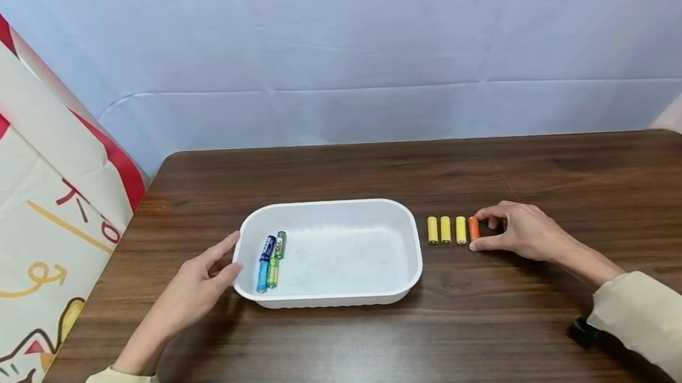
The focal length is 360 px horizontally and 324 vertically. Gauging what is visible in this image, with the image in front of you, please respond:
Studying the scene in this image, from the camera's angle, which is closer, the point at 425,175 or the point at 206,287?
the point at 206,287

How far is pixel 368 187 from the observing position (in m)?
0.63

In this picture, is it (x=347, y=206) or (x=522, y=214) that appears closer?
(x=522, y=214)

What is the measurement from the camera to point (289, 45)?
0.54 metres

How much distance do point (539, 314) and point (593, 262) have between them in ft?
0.35

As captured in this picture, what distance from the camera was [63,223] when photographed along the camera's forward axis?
0.52 m

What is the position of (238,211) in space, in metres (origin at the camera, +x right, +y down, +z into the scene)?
(-0.180, 0.039, 0.636)

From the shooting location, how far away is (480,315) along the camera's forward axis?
0.45 meters

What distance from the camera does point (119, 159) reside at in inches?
24.09

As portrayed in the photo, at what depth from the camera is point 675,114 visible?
0.63 m

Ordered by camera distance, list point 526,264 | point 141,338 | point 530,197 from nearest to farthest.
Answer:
1. point 141,338
2. point 526,264
3. point 530,197

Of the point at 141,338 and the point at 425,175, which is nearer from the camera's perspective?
the point at 141,338

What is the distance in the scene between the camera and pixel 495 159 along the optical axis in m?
0.65

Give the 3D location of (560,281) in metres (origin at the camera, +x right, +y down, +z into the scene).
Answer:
(0.302, 0.137, 0.479)

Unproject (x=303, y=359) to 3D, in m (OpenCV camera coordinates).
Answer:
(-0.046, 0.233, 0.443)

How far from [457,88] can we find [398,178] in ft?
0.65

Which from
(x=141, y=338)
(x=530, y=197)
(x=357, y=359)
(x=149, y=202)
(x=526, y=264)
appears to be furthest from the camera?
(x=149, y=202)

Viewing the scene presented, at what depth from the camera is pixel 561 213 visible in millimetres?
555

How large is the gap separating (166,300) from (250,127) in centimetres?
41.5

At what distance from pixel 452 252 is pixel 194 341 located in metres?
0.38

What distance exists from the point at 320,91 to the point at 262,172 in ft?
0.68

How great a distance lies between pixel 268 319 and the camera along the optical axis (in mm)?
484

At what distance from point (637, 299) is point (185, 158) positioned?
30.36 inches
